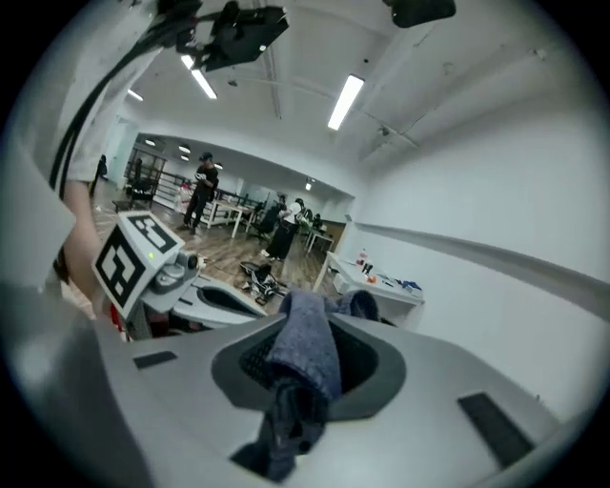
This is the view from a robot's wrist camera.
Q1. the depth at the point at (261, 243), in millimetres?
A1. Close to 3948 mm.

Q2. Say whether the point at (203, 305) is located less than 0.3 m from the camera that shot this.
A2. yes

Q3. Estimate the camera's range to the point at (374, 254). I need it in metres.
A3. The point at (374, 254) sits about 2.633 m away.

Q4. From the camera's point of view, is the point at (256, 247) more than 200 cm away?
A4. yes

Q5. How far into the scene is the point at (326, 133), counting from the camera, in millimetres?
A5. I'd estimate 3286 mm.

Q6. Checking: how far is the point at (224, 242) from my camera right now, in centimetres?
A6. Approximately 290.2 cm.

